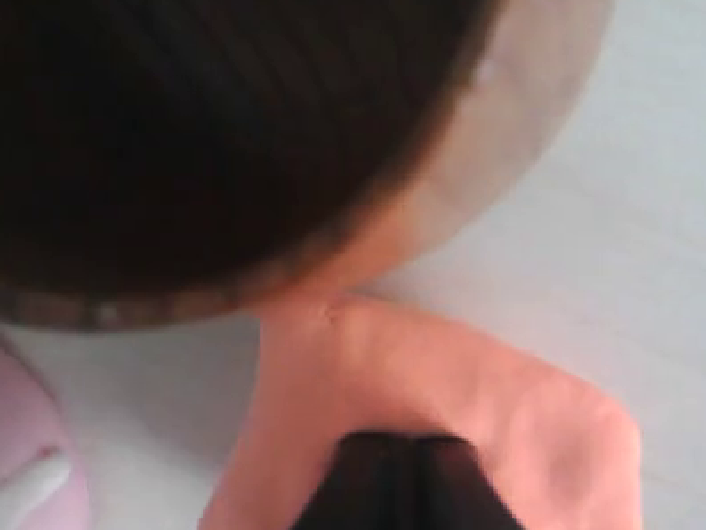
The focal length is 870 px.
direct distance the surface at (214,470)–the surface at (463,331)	57 millimeters
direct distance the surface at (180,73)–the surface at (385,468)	63 millimeters
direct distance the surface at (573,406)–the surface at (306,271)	74 millimeters
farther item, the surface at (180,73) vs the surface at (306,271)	The surface at (180,73)
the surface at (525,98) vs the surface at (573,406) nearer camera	The surface at (525,98)
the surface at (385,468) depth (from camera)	106 millimeters
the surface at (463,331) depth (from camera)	124 millimeters
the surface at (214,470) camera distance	155 millimeters
